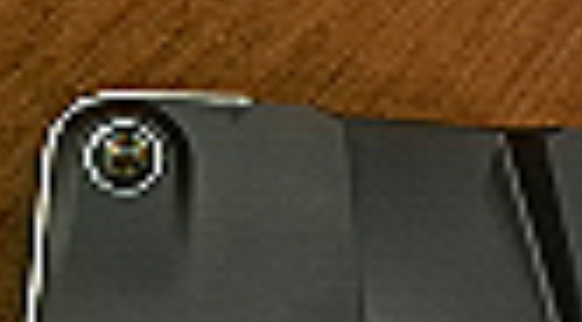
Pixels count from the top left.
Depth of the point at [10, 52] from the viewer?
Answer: About 28.1 in.
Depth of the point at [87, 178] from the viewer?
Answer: About 17.2 in.
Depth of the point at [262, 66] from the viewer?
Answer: About 31.6 in.
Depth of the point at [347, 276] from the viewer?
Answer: About 18.1 in.
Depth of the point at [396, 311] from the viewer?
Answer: About 19.7 in.
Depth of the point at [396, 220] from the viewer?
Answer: About 21.0 in.
